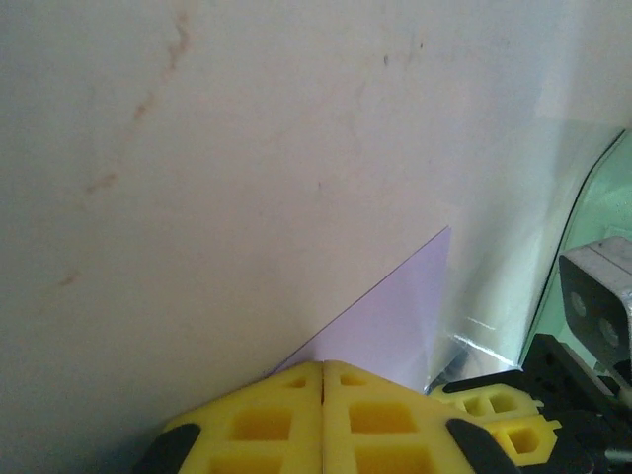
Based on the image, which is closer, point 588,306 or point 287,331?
point 287,331

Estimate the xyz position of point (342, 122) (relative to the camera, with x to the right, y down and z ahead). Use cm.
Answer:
(0.5, -2.1, 7.1)

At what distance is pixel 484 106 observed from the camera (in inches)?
4.63

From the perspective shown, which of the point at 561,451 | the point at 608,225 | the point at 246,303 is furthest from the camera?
the point at 608,225

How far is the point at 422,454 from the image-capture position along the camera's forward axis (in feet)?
0.19

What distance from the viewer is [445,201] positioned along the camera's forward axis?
12.1 centimetres

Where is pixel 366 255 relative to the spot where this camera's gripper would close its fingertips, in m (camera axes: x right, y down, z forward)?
(0.011, -0.030, 0.002)

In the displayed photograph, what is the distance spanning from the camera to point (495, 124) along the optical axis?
12.9 cm

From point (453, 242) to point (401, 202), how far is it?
0.165 feet

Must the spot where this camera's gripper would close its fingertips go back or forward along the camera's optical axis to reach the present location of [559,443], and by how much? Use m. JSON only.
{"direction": "forward", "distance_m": 0.047}

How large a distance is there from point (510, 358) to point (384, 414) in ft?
1.16

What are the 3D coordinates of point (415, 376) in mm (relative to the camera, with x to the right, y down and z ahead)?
(41, 59, 162)

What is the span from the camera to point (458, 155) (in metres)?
0.12

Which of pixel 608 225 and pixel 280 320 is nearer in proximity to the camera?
pixel 280 320

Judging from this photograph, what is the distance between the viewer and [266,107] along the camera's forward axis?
5.7 centimetres

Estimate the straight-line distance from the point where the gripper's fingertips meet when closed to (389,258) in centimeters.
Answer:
3.6

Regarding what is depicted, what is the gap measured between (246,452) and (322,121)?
2.15 inches

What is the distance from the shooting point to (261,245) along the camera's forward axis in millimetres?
67

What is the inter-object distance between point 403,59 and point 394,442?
70mm

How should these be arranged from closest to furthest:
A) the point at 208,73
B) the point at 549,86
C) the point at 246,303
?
the point at 208,73 → the point at 246,303 → the point at 549,86

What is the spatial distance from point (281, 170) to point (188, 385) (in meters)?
0.04

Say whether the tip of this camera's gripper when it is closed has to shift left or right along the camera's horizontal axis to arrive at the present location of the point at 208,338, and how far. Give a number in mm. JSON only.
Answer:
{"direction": "left", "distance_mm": 20}

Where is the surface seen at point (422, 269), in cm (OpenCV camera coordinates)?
(3.4, 1.1, 12.6)

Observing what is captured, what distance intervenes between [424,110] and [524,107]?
0.261 feet

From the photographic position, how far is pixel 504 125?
136mm

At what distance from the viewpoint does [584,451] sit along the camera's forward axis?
136 millimetres
